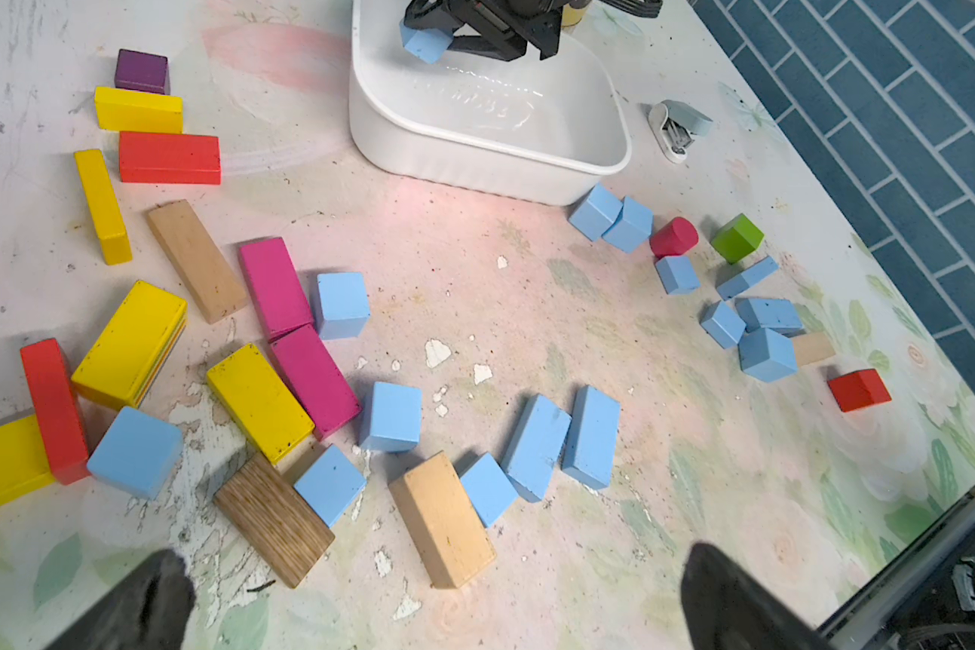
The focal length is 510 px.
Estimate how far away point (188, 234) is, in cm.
30.9
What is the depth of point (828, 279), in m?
0.579
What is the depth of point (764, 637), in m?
0.072
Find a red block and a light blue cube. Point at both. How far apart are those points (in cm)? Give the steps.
Red block: at (44, 363), depth ≈ 23.8 cm
Light blue cube: at (134, 457), depth ≈ 23.5 cm
Difference in the image plane ≈ 6.0 cm
Depth difference = 23.8 - 23.5 = 0.3 cm
Total distance = sqrt(difference in the image plane^2 + depth difference^2) = sqrt(6.0^2 + 0.3^2) = 6.0 cm
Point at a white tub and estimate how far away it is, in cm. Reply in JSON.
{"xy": [411, 124], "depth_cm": 34.6}
